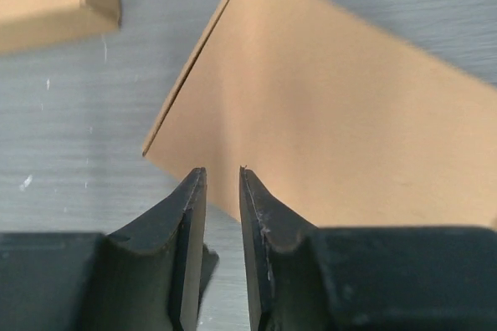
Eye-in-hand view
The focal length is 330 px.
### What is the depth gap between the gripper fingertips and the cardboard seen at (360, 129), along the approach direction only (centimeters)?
7.6 cm

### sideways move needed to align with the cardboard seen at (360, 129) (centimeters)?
right: 10.3 cm

